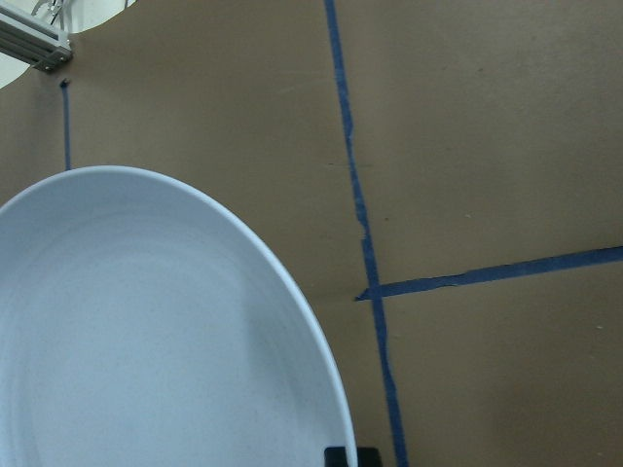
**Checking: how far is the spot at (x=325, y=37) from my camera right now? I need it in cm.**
~42.1 cm.

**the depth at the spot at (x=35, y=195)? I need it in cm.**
~18.5 cm.

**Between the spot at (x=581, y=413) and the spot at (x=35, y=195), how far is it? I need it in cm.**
~33.7 cm.

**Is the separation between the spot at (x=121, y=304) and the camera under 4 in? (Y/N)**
N.

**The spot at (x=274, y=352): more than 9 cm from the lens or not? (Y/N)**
Y.

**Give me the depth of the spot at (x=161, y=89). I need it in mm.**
~521 mm.

